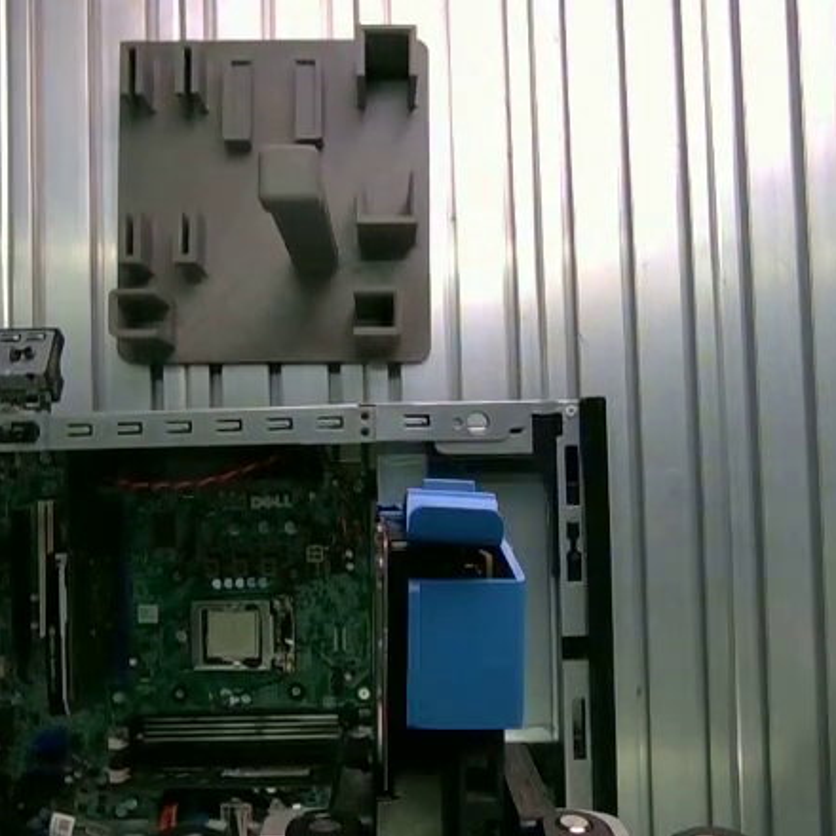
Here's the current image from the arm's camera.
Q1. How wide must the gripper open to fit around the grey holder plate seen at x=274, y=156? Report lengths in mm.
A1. 205 mm.

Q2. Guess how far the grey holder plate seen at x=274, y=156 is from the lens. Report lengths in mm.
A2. 359 mm.

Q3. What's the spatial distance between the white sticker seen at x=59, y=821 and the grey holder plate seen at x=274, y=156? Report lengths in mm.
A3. 368 mm.

